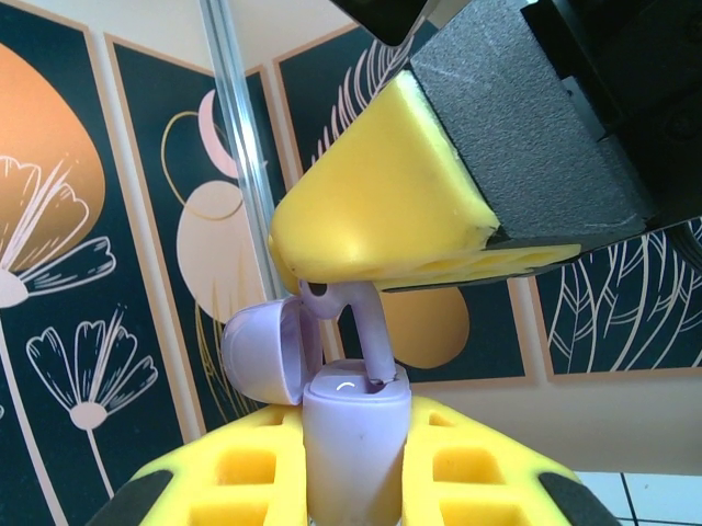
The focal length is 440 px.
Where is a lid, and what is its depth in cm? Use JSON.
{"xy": [271, 340], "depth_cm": 7.9}
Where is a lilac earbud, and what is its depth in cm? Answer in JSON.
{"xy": [325, 300], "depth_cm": 8.5}
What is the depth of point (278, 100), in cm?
78.8
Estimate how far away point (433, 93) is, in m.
0.074
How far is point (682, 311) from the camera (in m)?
0.581
